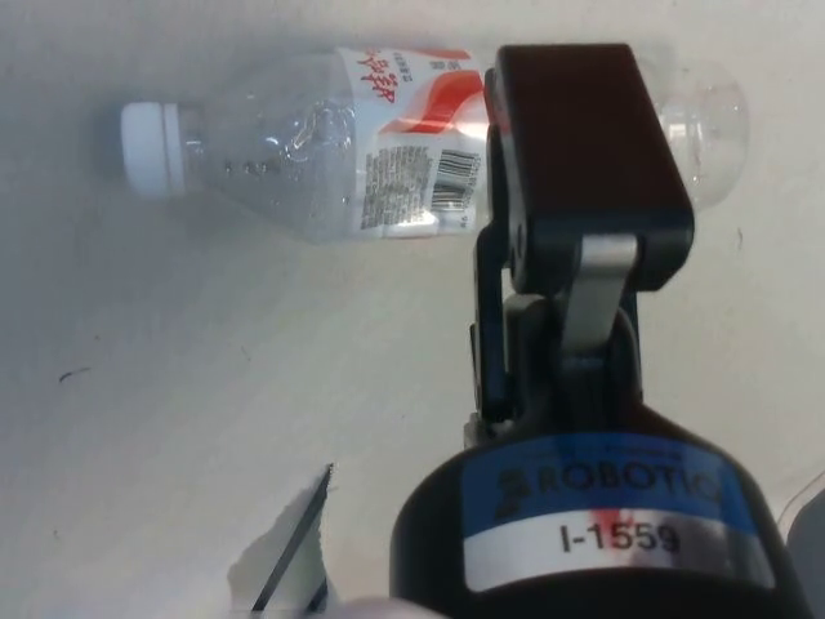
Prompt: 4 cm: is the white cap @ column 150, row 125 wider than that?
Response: Nope

